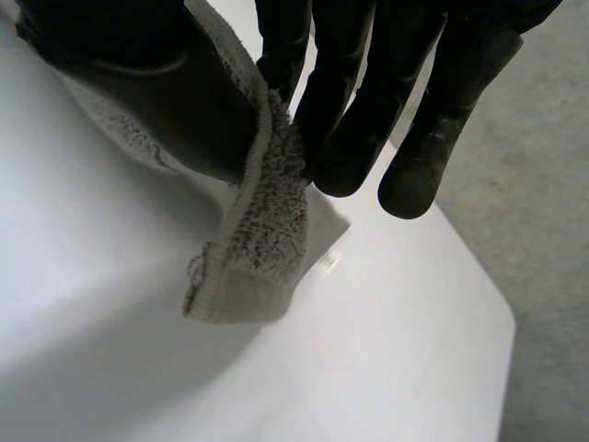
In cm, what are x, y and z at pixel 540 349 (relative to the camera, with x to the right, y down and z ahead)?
(47.7, 25.2, 68.7)

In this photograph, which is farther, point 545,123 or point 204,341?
point 545,123

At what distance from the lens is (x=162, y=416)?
22.7 centimetres

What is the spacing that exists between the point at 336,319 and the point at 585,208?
1.670ft

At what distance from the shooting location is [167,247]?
0.941 ft

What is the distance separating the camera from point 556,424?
70.7 centimetres

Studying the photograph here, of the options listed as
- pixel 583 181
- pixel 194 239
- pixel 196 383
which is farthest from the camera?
pixel 583 181

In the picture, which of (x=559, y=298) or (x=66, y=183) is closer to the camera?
(x=66, y=183)

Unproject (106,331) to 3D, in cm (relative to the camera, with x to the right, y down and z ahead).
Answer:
(-11.9, 7.3, 23.2)

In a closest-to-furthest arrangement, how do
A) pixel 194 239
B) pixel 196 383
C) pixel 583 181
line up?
pixel 196 383 → pixel 194 239 → pixel 583 181

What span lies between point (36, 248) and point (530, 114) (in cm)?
69.9

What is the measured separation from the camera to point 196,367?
0.837 ft

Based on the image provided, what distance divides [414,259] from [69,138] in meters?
0.461

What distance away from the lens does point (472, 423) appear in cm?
43.0

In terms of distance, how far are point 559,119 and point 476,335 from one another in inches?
14.63

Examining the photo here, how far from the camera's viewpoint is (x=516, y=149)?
2.046ft

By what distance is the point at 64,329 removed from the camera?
0.721 ft

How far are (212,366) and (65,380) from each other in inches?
3.62

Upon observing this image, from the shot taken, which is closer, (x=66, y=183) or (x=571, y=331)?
(x=66, y=183)

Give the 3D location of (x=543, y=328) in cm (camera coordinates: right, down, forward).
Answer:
(47.3, 20.7, 67.4)

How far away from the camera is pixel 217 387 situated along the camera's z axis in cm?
25.8

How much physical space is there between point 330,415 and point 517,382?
0.626 m

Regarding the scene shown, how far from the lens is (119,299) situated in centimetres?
24.6
